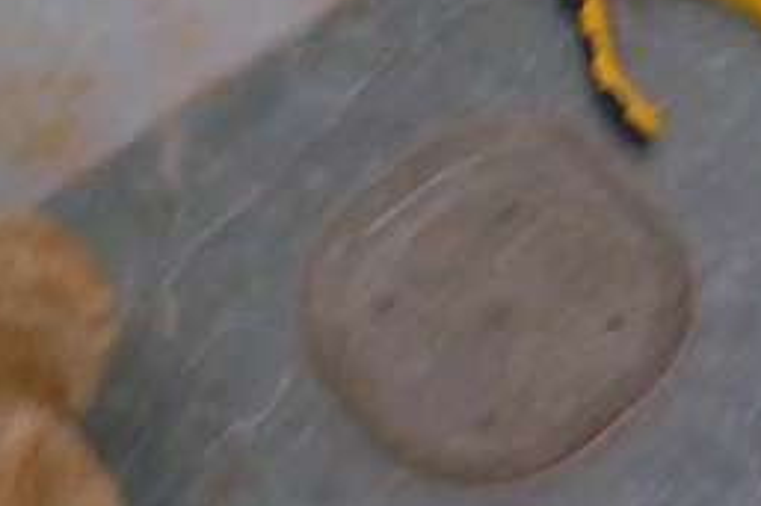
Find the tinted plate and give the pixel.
(495, 294)

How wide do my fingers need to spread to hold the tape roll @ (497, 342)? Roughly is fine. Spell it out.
Not found.

